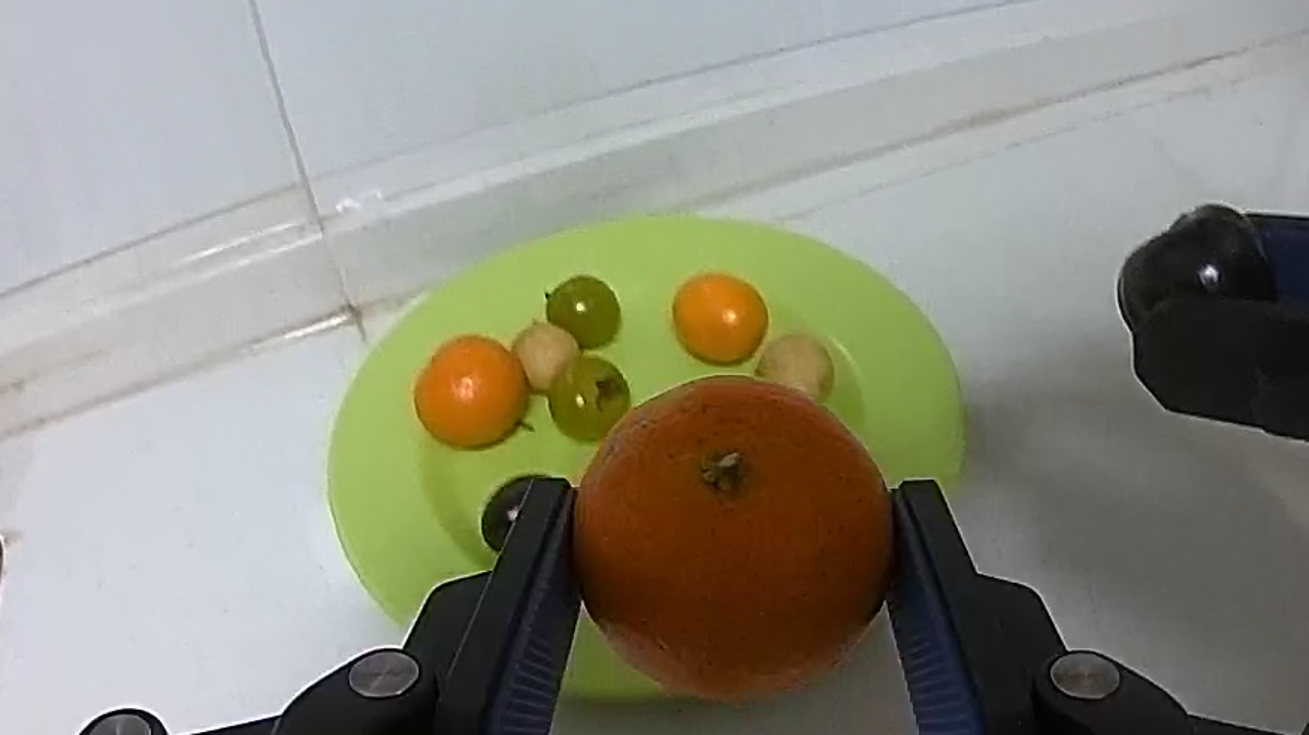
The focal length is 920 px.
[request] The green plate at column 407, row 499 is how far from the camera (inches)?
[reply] 11 inches
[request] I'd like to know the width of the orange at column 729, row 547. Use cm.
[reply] 4 centimetres
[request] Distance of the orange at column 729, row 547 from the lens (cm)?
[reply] 10 centimetres
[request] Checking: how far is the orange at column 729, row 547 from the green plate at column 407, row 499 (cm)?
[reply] 22 centimetres
